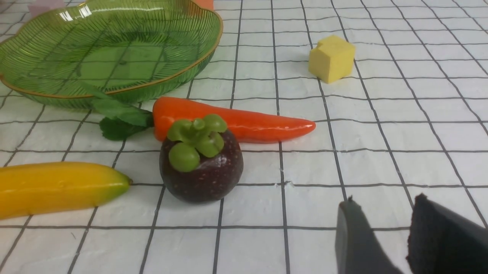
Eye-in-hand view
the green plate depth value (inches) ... 19
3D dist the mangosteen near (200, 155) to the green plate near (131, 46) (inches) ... 12
